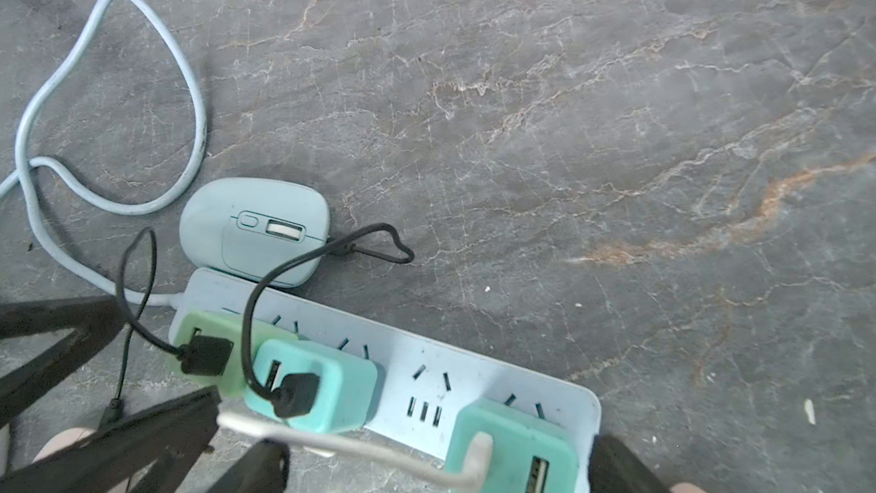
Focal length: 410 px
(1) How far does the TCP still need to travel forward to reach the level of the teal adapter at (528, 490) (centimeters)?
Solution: 1.6
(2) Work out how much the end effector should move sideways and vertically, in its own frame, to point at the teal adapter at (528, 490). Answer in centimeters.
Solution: right by 2.8 and down by 3.7
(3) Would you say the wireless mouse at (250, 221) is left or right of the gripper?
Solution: left
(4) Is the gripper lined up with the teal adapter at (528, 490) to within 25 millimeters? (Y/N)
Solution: N
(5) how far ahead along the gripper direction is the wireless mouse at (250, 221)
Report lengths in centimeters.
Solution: 14.5
